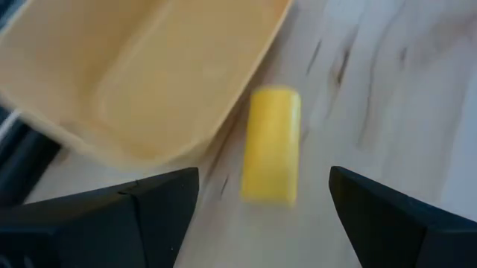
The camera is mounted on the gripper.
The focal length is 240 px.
**Question:** What are the components, in mm, of the vector that starts at the fingertips and ends at the yellow bar? Use camera axes x right, y down, z forward.
**Answer:** [5, -15, 10]

